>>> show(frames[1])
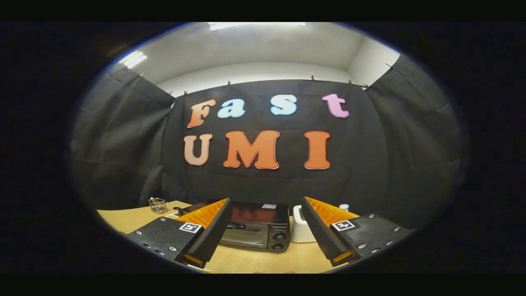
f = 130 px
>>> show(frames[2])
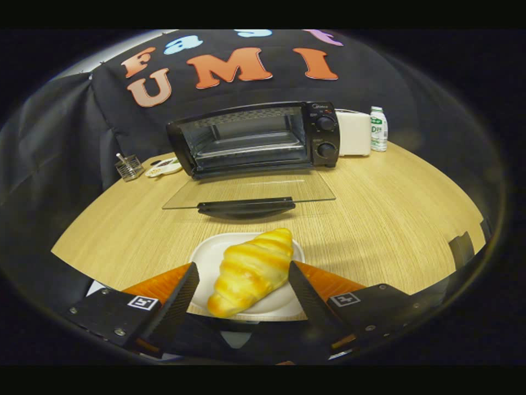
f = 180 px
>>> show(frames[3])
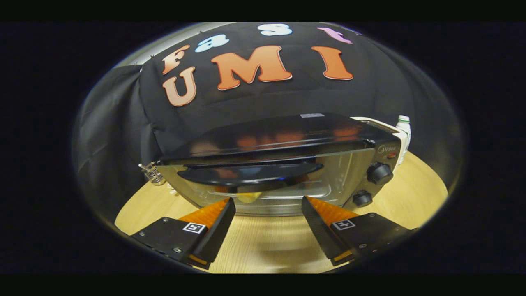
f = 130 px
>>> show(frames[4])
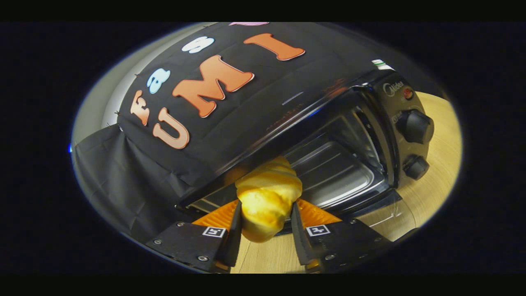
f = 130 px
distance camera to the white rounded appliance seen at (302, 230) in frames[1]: 34.3 cm
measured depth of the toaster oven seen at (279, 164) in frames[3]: 13.3 cm
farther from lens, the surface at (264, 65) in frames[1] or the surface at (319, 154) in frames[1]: the surface at (264, 65) in frames[1]
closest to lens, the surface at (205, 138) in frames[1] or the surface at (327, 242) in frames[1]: the surface at (327, 242) in frames[1]
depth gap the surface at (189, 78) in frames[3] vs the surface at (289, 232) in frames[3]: 35.2 cm
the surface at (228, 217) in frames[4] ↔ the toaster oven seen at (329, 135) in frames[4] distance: 22.5 cm
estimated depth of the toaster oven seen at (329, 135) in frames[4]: 23.1 cm
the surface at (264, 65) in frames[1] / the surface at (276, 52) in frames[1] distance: 38.2 cm
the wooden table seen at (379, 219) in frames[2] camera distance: 23.1 cm
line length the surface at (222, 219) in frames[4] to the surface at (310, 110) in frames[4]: 12.1 cm
